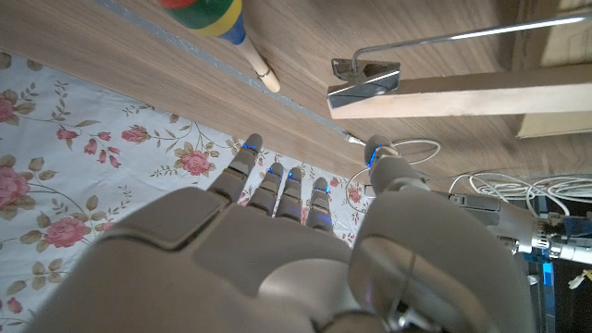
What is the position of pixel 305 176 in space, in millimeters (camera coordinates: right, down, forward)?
(20, 8, 693)

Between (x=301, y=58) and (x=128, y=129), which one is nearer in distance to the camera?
(x=301, y=58)

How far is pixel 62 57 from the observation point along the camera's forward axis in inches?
12.65

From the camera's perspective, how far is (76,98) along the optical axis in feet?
1.280

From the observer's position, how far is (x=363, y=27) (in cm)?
19.2

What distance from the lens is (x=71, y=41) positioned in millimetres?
281

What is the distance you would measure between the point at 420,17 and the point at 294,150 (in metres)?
0.428

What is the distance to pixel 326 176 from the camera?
2.484 ft

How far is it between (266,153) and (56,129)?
419mm

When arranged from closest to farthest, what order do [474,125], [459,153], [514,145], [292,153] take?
[474,125], [514,145], [459,153], [292,153]

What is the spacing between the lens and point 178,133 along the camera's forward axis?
0.483 meters

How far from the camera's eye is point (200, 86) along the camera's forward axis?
0.339 meters

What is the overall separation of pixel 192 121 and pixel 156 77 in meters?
0.172

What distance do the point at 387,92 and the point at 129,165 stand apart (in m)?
0.507

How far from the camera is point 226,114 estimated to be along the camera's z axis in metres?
0.425

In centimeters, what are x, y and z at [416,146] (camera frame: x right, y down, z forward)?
(24.3, -5.2, 42.7)

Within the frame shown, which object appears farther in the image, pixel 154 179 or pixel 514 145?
pixel 154 179

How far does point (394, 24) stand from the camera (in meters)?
0.185

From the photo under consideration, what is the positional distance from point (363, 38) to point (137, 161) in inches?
18.99

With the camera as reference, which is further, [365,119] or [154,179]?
[154,179]

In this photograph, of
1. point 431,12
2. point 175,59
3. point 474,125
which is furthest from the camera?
point 474,125

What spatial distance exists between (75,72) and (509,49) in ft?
2.005

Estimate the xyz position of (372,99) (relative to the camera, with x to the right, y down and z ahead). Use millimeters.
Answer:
(54, -51, 153)
